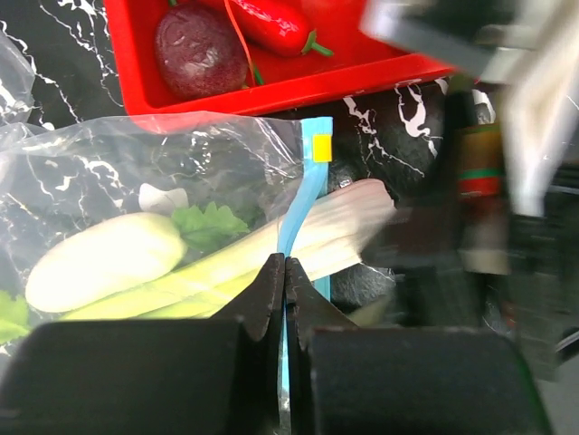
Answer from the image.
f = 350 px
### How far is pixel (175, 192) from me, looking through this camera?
26.7cm

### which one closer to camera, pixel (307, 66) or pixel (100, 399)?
Pixel (100, 399)

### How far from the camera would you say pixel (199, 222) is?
26.4cm

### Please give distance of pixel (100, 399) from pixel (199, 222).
23.7cm

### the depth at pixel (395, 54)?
26.6cm

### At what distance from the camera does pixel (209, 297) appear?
25.3cm

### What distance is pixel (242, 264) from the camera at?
24.3cm

